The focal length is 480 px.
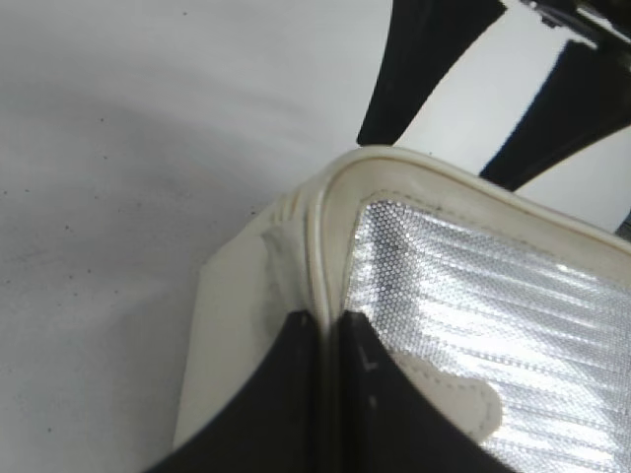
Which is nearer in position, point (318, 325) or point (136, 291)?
point (318, 325)

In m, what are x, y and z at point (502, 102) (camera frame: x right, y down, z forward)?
(0.127, -0.080, 0.332)

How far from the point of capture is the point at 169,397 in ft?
0.816

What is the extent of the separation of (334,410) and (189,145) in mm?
201

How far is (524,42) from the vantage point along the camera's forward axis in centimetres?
34.5

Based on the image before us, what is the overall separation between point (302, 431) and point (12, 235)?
0.731 ft

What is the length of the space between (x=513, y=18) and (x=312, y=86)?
162mm

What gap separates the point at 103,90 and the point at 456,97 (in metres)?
0.217

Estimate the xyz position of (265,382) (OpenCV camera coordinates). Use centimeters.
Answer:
(-0.9, 2.9, 8.6)

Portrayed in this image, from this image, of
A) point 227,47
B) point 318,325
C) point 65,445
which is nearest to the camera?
point 318,325

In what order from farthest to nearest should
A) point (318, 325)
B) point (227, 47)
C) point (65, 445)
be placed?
1. point (227, 47)
2. point (65, 445)
3. point (318, 325)

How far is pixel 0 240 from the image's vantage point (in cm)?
23.9

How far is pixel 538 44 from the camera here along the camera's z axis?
0.348 metres

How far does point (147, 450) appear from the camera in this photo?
0.798ft

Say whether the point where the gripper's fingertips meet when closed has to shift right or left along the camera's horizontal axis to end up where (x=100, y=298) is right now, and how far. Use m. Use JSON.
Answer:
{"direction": "left", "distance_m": 0.111}

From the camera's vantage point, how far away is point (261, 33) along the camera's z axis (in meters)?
0.291

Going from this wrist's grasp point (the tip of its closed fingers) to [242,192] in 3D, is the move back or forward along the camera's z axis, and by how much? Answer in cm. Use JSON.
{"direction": "forward", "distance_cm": 15.3}

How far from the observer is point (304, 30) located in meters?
0.299

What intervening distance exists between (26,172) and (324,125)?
0.162 metres

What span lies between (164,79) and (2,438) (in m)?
0.196

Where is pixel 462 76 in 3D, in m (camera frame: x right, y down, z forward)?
(0.099, -0.097, 0.327)

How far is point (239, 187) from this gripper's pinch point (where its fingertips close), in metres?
0.168

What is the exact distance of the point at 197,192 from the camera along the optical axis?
0.267 m

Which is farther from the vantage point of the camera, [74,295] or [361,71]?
[361,71]

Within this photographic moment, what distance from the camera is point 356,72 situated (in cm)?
30.4

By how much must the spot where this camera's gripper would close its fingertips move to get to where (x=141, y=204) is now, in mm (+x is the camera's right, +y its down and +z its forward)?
(-95, -40, 138)

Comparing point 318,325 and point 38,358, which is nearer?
point 318,325
